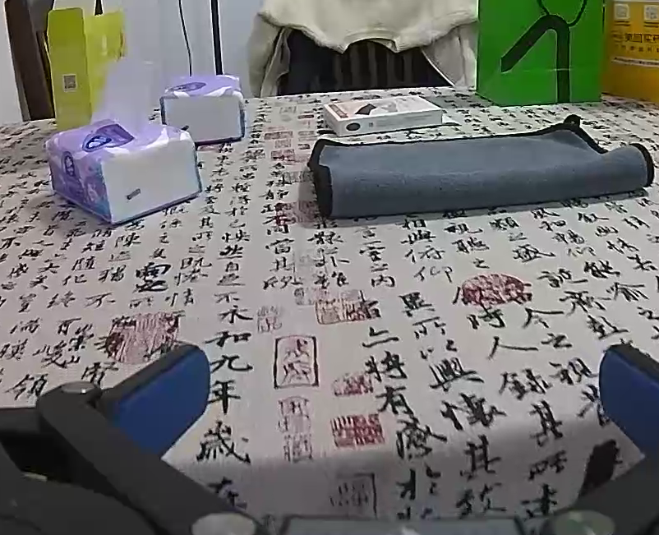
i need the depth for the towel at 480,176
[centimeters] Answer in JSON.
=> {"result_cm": 47.7}
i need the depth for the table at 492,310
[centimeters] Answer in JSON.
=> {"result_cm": 35.0}
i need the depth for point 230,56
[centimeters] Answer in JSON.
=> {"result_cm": 196.4}
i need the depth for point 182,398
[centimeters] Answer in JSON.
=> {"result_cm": 12.8}
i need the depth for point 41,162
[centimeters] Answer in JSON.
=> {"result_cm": 71.2}
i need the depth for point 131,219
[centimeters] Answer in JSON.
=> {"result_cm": 50.6}
